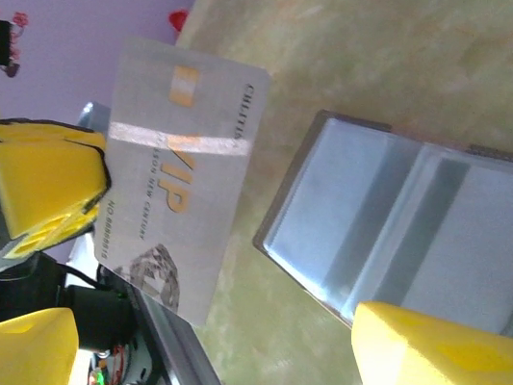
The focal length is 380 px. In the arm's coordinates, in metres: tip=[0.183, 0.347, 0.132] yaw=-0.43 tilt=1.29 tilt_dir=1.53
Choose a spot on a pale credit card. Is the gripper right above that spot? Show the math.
Pale credit card: pixel (187, 111)
Spot straight below the gripper: (454, 370)
Gap right in the picture ≈ 0.011 m, after correcting for the viewing angle (in raw pixels, the point is left of the landing spot)
Gap up in the picture ≈ 0.057 m
Picture right, in the arm's axes = (cos(yaw), sin(yaw)) = (cos(-0.43), sin(-0.43)) = (0.909, -0.417)
Picture up, in the arm's axes = (-sin(yaw), cos(yaw)) = (0.417, 0.909)
Move = gap right × picture right + gap up × picture up = 0.011 × (0.909, -0.417) + 0.057 × (0.417, 0.909) = (0.034, 0.047) m
New position = tip + move = (0.183, 0.347) + (0.034, 0.047) = (0.217, 0.394) m
Distance to move = √(0.034² + 0.047²) = 0.058 m
Lined up (within 0.02 m)? 0.058 ≥ 0.02, so no
